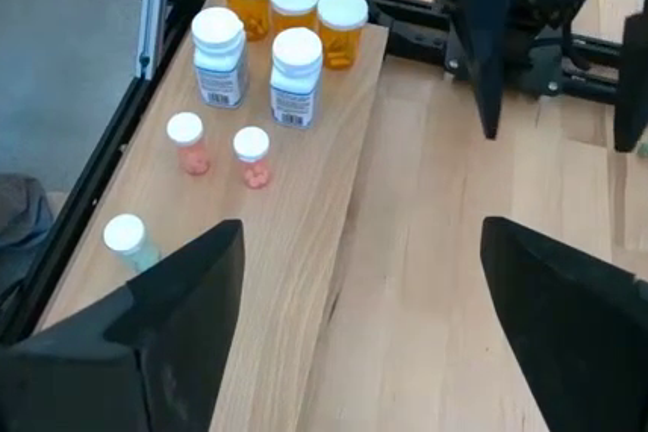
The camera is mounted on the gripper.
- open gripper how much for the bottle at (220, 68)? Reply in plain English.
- From the image, the width of the bottle at (220, 68) is estimated at 41 millimetres.
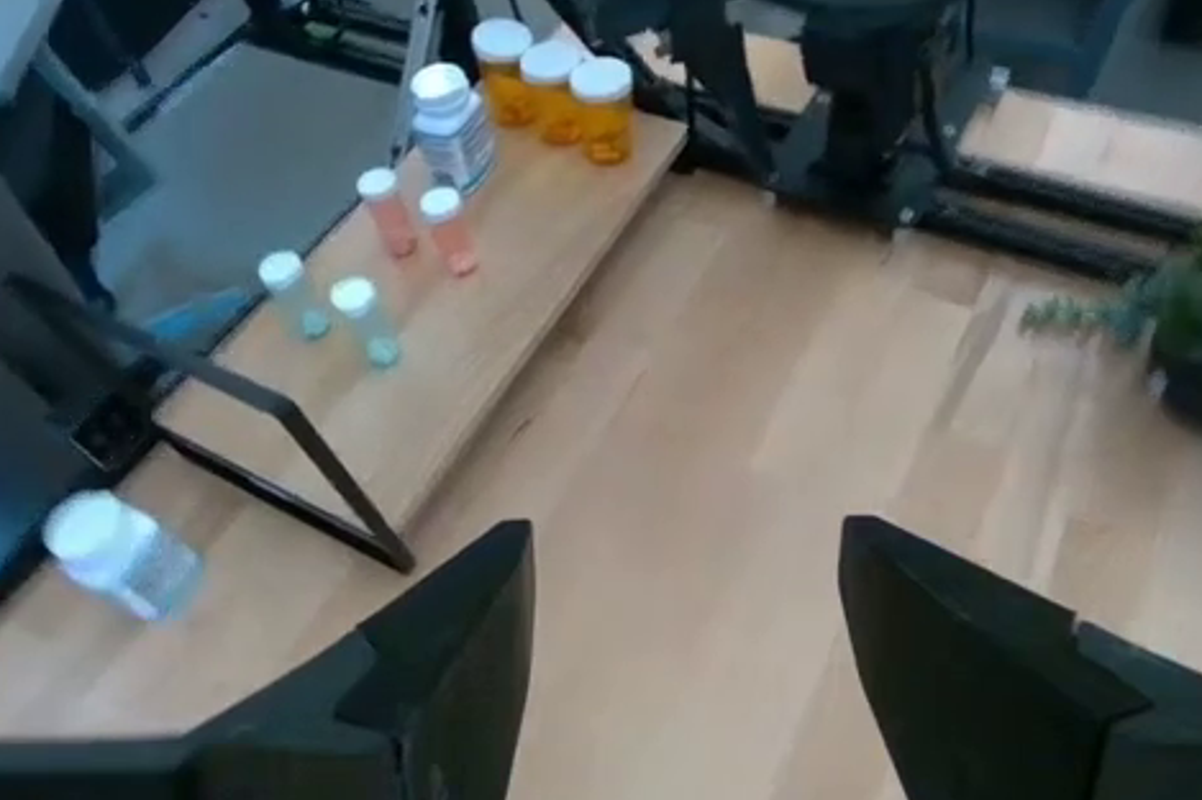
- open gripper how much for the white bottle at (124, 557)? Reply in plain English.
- From the image, the width of the white bottle at (124, 557) is estimated at 49 millimetres.
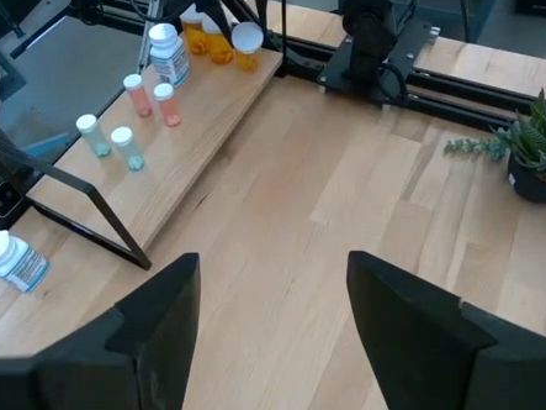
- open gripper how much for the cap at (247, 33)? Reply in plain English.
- From the image, the width of the cap at (247, 33) is estimated at 45 millimetres.
